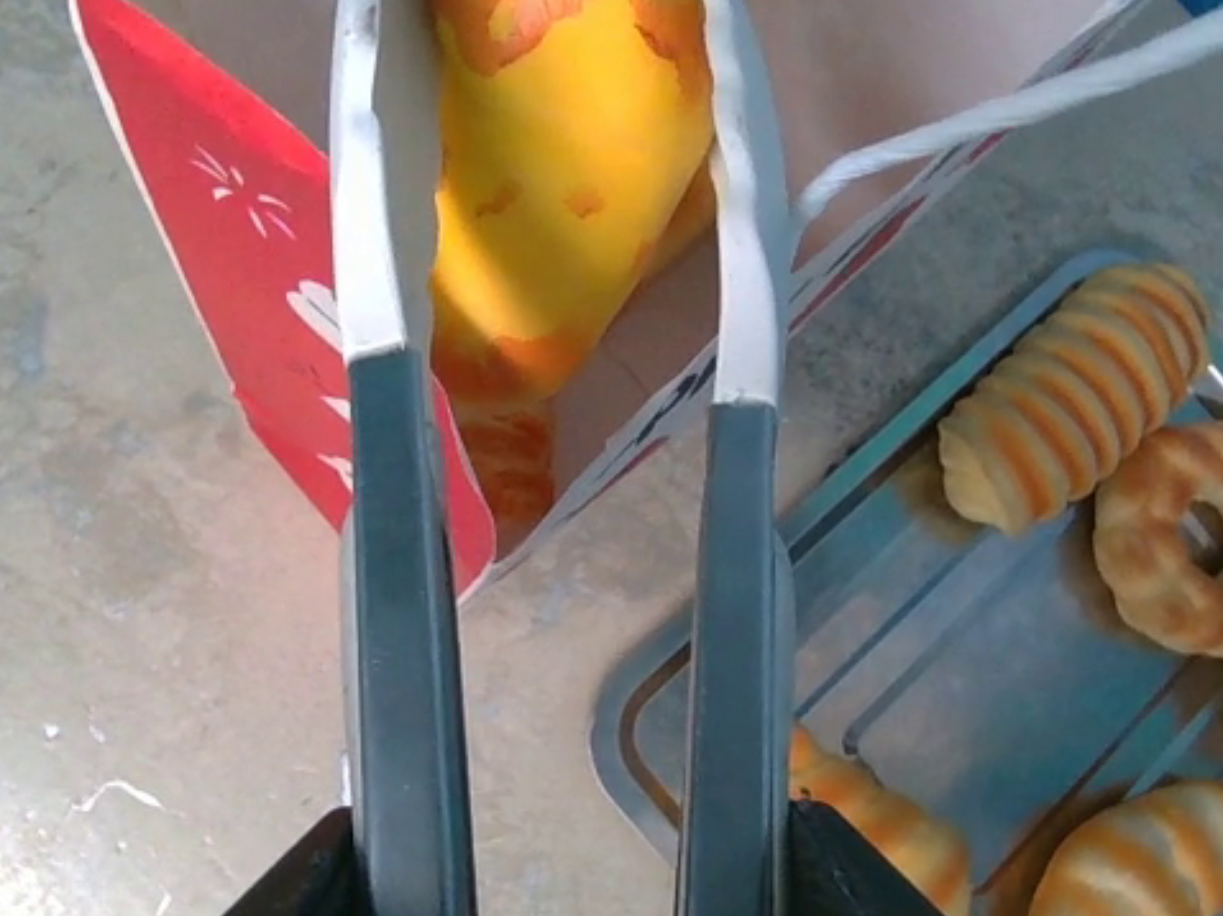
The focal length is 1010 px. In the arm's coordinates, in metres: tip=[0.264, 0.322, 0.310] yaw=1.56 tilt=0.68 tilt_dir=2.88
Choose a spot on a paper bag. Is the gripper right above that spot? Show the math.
Paper bag: pixel (244, 239)
Where the gripper would land: (432, 729)
Error right in the image ≈ -0.046 m
Error up in the image ≈ 0.101 m
Image right, in the arm's axes = (cos(yaw), sin(yaw)) = (cos(1.56), sin(1.56)) = (0.011, 1.000)
Image up, in the arm's axes = (-sin(yaw), cos(yaw)) = (-1.000, 0.011)
Move = error right * image right + error up * image up = -0.046 * (0.011, 1.000) + 0.101 * (-1.000, 0.011) = (-0.102, -0.045) m
New position = tip + move = (0.264, 0.322) + (-0.102, -0.045) = (0.162, 0.277) m
Distance to move = sqrt((-0.102)^2 + (-0.045)^2) = 0.111 m
Lined up (within 0.02 m)? 0.111 >= 0.02, so no
